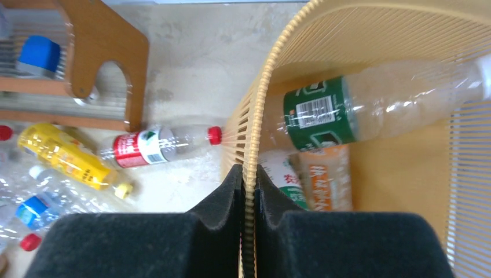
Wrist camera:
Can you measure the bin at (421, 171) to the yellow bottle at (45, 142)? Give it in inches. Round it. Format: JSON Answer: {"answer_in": 23}
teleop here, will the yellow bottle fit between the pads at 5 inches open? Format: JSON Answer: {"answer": true}
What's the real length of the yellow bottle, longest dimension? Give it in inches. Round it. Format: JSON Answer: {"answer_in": 9}
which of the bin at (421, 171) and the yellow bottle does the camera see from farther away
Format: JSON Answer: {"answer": "yellow bottle"}
